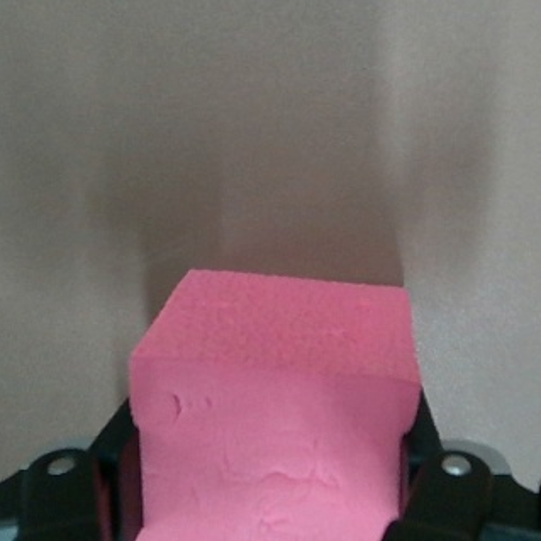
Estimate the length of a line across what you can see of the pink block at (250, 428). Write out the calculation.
True span: about 5.2 cm
Edge pixels: (137, 425), (402, 433)
Apparent span = sqrt((402 - 137)^2 + (433 - 425)^2) = 265 px
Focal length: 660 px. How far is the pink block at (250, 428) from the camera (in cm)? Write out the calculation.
Distance from the camera = focal length * true span / apparent span = 660 * 5.2 / 265 = 13.0 cm
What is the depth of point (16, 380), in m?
0.19
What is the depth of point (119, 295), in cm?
18.2
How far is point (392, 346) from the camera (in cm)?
13.9
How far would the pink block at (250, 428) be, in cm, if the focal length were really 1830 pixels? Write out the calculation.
Distance from the camera = focal length * true span / apparent span = 1830 * 5.2 / 265 = 35.9 cm
